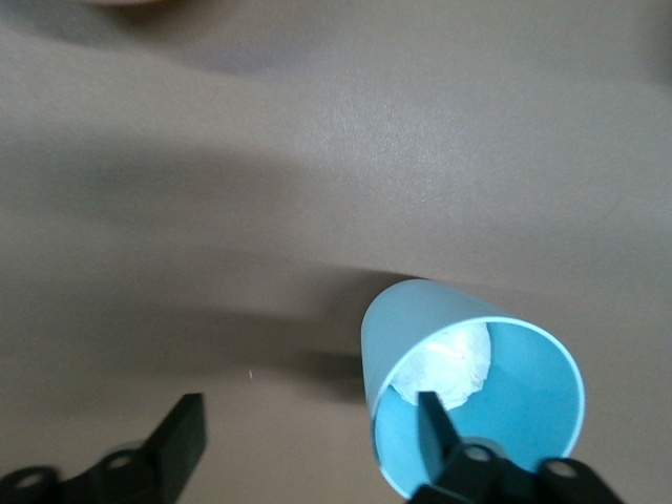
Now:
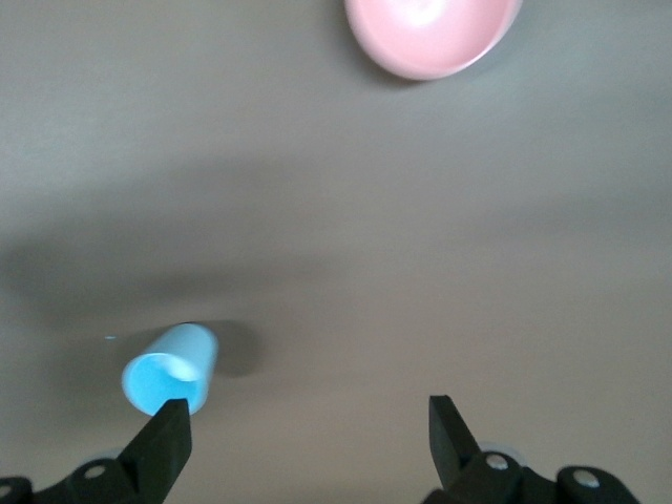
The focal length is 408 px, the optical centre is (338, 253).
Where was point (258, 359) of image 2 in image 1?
out of view
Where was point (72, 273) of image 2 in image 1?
out of view
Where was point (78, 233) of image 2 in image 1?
out of view
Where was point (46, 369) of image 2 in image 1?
out of view
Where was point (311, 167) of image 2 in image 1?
out of view
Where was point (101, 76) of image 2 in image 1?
out of view
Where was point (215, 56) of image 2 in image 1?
out of view
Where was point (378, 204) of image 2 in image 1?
out of view
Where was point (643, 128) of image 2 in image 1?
[520, 272]
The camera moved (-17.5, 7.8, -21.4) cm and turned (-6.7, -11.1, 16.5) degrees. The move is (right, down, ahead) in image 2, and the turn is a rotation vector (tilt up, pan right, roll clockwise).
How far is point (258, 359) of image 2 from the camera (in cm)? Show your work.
Same point in image 1: out of view, so can't triangulate
Depth ≈ 48.8 cm
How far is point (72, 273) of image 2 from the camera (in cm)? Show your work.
Same point in image 1: out of view, so can't triangulate
Depth ≈ 45.2 cm
